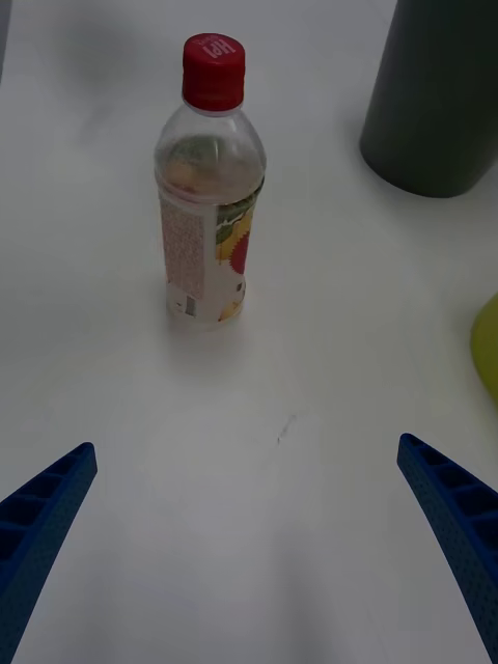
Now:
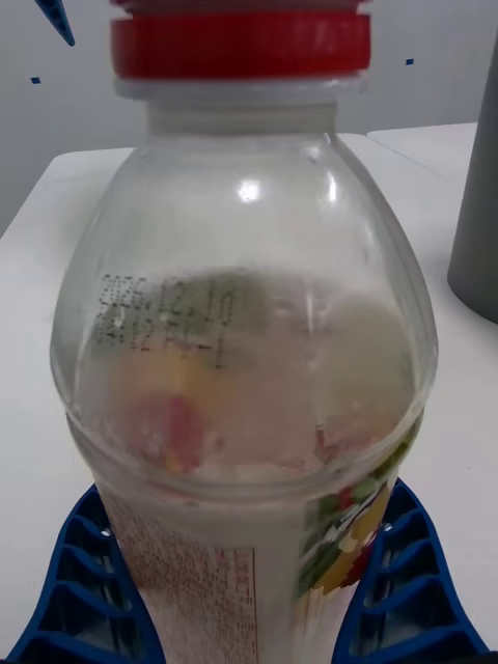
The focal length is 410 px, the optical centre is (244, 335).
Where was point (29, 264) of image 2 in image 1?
[41, 91]
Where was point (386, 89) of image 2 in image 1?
out of view
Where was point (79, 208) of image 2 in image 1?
[67, 31]
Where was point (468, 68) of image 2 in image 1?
out of view
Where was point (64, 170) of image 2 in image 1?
out of view
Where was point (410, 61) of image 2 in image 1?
out of view
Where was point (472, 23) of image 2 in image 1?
out of view
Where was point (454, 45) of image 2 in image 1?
out of view
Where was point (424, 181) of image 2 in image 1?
[378, 38]
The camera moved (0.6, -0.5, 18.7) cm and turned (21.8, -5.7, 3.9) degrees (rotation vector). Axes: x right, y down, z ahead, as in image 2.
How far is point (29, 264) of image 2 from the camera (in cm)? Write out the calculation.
Match in image 1: (41, 91)
Lens distortion: small
With the camera's turn undone = (41, 91) rotated by (-21.8, 5.7, -3.9) degrees = (102, 286)
Shift in x = 102 - 29 = 73 px
Pixels from centre = 102 - 244 = -142 px
Depth = (focal length * move right - pixels from centre * move ahead) / shift = (410 * 0.6 - (-142) * 18.7) / 73 = (246 - (-2655.4)) / 73 = 2901.4 / 73 = 39.7 cm
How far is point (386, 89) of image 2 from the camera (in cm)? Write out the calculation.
Match in image 1: out of view, so can't triangulate
Depth by eye: about 135.9 cm
